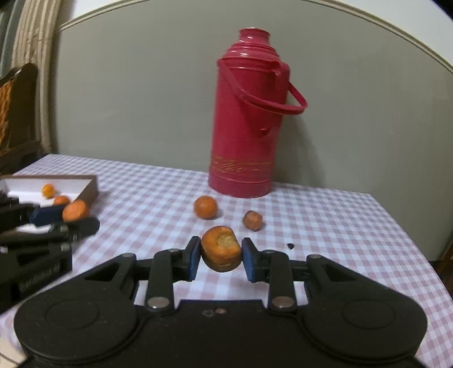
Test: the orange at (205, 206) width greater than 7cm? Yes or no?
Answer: No
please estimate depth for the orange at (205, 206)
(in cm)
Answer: Estimated at 35.6cm.
